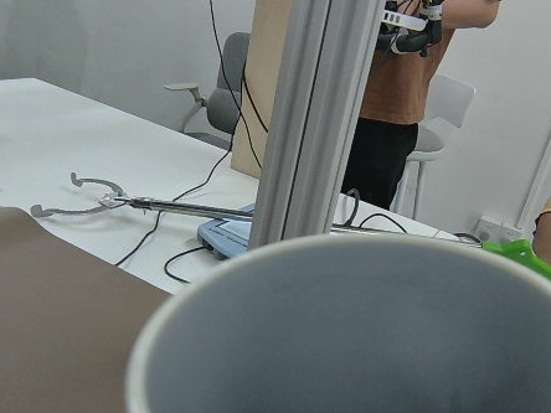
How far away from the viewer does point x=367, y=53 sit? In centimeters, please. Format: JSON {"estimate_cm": 41.3}
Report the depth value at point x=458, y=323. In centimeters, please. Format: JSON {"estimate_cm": 13.4}
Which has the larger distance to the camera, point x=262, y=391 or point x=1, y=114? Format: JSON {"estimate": "point x=1, y=114"}
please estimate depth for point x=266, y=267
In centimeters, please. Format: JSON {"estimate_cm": 13.2}
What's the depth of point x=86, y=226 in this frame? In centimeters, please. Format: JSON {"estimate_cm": 92.4}
